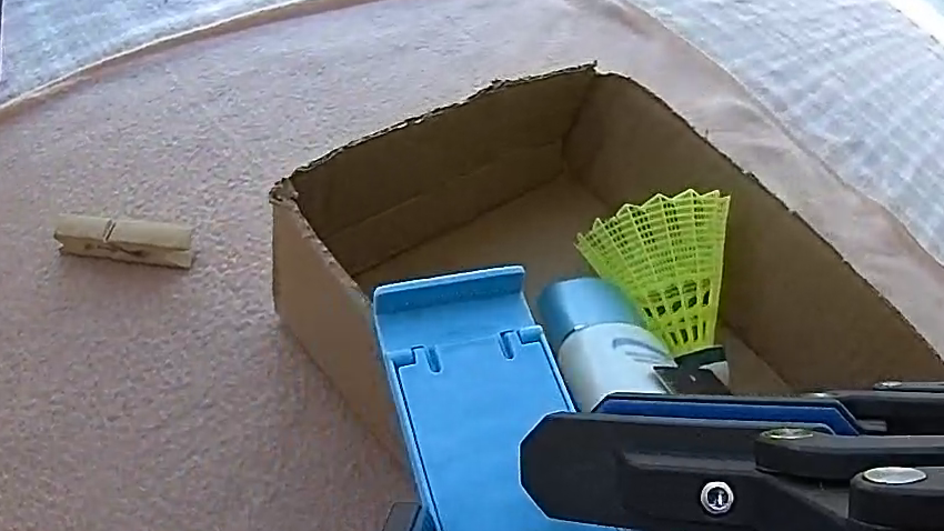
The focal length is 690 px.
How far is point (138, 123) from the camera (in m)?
0.275
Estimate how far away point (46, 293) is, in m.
0.214
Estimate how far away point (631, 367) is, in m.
0.209
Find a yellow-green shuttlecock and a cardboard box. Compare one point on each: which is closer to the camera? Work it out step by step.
Yellow-green shuttlecock: at (661, 250), depth ≈ 25.0 cm
Cardboard box: at (488, 179), depth ≈ 28.3 cm
Compare the depths: 25.0 < 28.3
Closer to the camera: yellow-green shuttlecock
